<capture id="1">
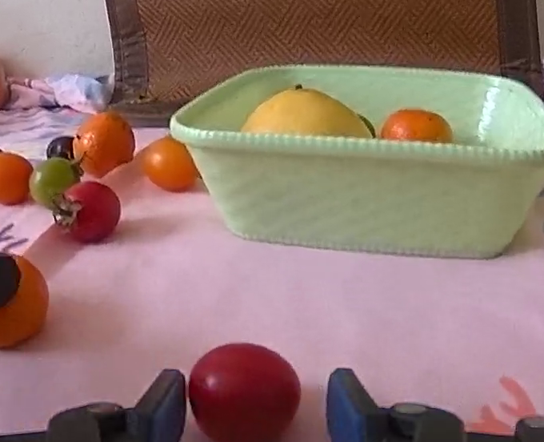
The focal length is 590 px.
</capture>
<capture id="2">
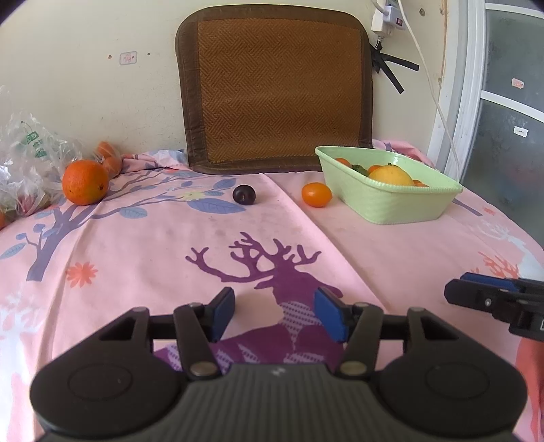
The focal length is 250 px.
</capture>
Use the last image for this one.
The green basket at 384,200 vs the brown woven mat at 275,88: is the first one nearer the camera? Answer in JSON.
{"answer": true}

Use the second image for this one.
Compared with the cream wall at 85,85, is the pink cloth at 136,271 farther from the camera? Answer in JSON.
{"answer": false}

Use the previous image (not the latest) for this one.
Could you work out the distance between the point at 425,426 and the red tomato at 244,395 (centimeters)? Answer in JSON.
{"answer_cm": 5.5}

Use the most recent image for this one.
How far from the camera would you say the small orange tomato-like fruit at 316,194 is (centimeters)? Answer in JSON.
{"answer_cm": 28.7}

